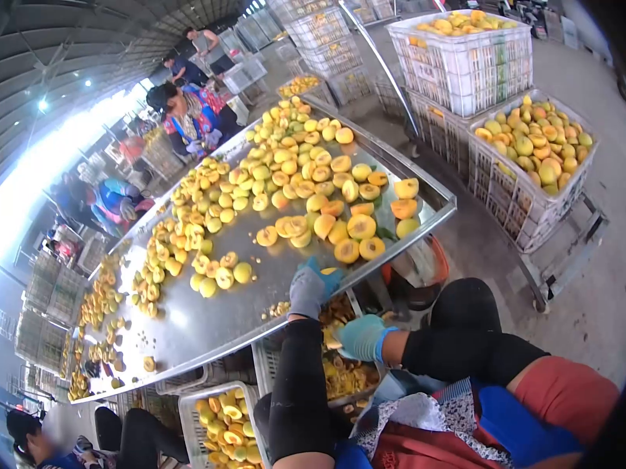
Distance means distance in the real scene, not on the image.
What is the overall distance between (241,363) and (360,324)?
0.775 meters

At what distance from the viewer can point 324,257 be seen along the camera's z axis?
596 millimetres

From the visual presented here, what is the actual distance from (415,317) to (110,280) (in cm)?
165.2

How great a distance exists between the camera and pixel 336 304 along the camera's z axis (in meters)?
0.838

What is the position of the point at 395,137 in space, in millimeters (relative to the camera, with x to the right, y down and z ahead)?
(485, -551, 1253)

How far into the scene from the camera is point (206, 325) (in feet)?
2.070

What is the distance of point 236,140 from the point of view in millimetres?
1237

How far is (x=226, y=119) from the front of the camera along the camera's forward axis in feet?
4.570

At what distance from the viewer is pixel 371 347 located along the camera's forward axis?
36.7cm

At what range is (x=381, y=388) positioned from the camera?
404 mm

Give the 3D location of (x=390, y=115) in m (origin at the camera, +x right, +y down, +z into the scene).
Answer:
(0.531, -0.775, 1.400)

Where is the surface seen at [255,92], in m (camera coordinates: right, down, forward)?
(-0.769, -2.009, 2.916)

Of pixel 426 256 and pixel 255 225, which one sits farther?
pixel 255 225

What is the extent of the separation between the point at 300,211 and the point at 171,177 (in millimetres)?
2881

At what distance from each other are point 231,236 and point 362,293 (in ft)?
1.637

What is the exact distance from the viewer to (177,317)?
0.695 m

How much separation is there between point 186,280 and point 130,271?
678 millimetres

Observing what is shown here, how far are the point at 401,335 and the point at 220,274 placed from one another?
0.508 m

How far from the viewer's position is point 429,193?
545 millimetres
